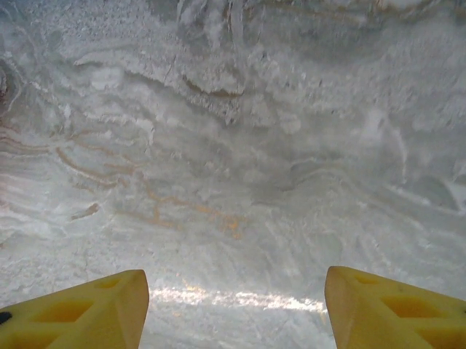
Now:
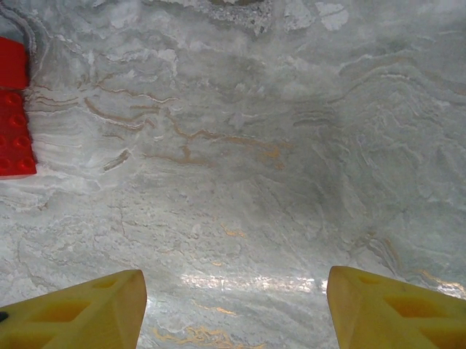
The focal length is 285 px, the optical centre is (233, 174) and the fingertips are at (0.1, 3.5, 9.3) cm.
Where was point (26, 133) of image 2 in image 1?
out of view
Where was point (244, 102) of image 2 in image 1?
[211, 178]
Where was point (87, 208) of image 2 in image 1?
[49, 253]
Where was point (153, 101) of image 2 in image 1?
[127, 163]
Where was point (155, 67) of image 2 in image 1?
[132, 133]
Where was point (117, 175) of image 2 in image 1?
[85, 225]
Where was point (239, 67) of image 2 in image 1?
[209, 148]
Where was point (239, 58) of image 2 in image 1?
[210, 140]
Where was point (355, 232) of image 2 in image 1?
[293, 295]
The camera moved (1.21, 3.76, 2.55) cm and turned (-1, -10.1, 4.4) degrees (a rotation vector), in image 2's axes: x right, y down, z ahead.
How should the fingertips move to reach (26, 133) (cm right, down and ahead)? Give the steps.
In image 1: out of view, so can't triangulate
Depth ≈ 21.3 cm
Right of the camera ≈ -15.7 cm
Down from the camera ≈ -3.1 cm
Offset = (right, down, depth) - fingertips = (-15.7, -3.1, 21.3) - (0.1, 3.5, 9.3) = (-15.8, -6.6, 12.0) cm
If I closed now, would that point be between the fingertips? no
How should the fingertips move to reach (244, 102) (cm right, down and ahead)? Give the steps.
In image 1: (211, 178)
Lens distortion: small
Without the rotation = (211, 178) rotated by (1, 10.1, -4.4) degrees = (262, 173)
Parallax in y = 173 - 102 = 71 px
Pixels from centre = 173 - 174 = -1 px
Depth = (focal length · move down - pixels from centre · move ahead) / parallax = (285 · 3.76 - (-1) · 2.55) / 71 = (1071.6 - (-2.55)) / 71 = 1074.15 / 71 = 15.1 cm
Right of the camera = (x - centre x) · depth / focal length = (244 - 233) · 15.1 / 285 = 0.6 cm
Down from the camera = (y - centre y) · depth / focal length = (102 - 174) · 15.1 / 285 = -3.8 cm
Offset = (right, down, depth) - fingertips = (0.6, -3.8, 15.1) - (0.1, 3.5, 9.3) = (0.5, -7.3, 5.8) cm
If I closed now, would that point be between the fingertips? no
